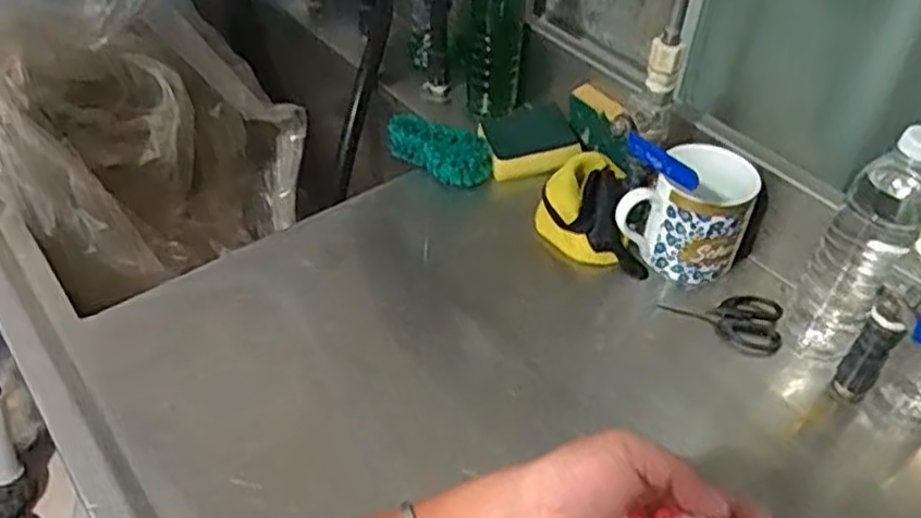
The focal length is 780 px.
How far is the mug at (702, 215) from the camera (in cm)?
72.2
